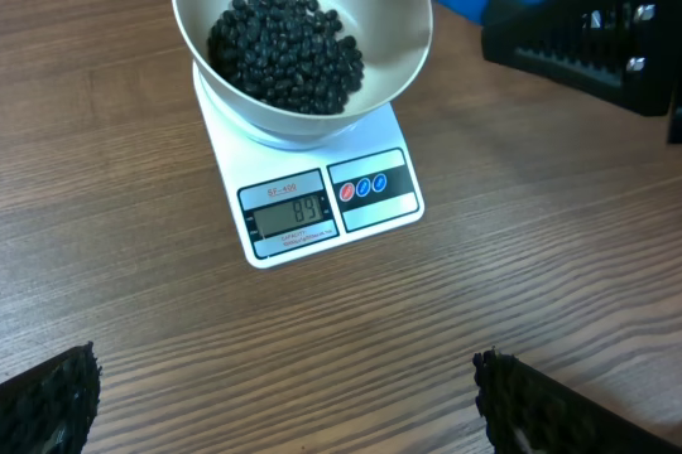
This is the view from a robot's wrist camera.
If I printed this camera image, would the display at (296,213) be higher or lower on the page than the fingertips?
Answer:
Higher
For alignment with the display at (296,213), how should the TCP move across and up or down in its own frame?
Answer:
0.001 m to the left / 0.056 m down
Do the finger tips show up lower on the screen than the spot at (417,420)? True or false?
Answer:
False
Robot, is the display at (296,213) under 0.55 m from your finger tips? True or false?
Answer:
True
